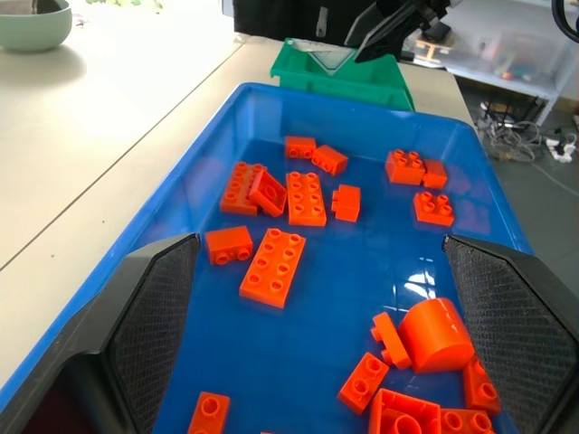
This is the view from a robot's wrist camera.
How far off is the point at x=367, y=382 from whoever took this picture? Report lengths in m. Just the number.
0.188
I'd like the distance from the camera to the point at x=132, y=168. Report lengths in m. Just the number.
0.328
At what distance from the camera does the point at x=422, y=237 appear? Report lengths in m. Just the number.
0.291
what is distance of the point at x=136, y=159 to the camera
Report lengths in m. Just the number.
0.339
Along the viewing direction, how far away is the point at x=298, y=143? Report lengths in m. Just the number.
0.355
